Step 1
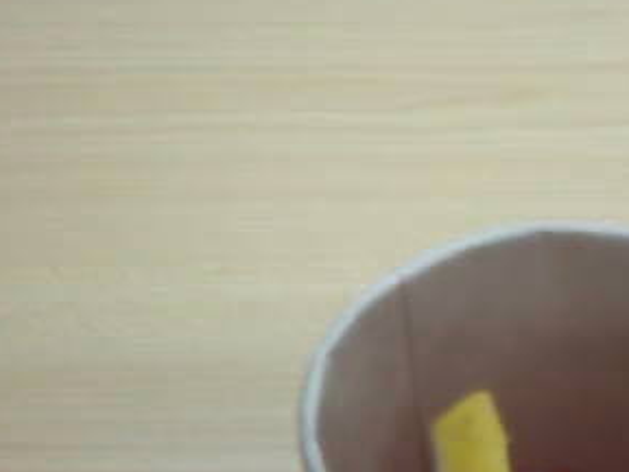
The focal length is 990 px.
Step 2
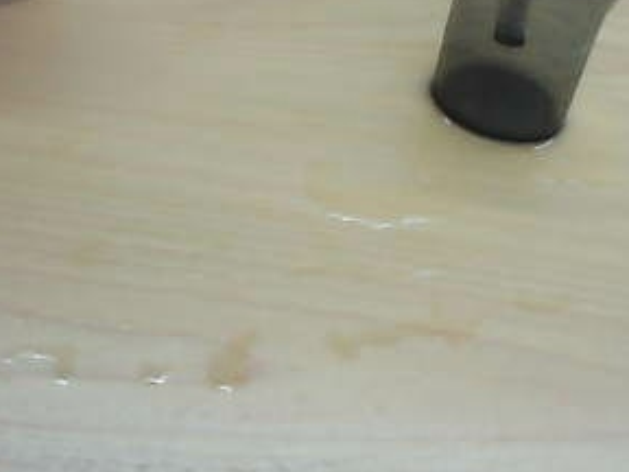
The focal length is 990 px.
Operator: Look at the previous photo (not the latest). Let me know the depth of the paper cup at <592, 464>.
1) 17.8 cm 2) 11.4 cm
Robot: 1) 17.8 cm
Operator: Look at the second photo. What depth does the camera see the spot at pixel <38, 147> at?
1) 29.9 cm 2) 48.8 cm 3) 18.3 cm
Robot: 1) 29.9 cm
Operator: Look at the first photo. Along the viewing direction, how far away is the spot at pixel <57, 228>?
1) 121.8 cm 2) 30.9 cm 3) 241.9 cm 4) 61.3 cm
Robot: 2) 30.9 cm
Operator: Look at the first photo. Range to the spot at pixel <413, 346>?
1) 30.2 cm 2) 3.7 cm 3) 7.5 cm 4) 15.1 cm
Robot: 4) 15.1 cm
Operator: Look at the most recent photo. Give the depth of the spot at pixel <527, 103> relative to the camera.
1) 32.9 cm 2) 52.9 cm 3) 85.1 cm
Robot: 1) 32.9 cm
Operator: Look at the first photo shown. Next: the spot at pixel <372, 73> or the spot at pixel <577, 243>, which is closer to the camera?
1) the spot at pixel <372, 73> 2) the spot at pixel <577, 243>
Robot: 2) the spot at pixel <577, 243>
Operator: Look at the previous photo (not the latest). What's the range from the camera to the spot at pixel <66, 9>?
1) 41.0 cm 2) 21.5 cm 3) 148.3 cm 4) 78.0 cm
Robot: 1) 41.0 cm
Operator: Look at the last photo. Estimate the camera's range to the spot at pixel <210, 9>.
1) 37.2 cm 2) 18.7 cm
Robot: 1) 37.2 cm
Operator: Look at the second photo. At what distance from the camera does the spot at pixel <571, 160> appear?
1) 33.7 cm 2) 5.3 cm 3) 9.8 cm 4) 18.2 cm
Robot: 1) 33.7 cm
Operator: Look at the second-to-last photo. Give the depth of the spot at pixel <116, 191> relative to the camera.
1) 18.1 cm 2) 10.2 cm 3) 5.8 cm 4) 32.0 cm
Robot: 4) 32.0 cm
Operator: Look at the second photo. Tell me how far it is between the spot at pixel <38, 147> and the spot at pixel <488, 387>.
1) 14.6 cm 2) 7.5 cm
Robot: 1) 14.6 cm
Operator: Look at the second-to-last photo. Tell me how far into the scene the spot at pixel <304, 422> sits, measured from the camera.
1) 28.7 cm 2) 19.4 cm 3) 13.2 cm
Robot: 3) 13.2 cm
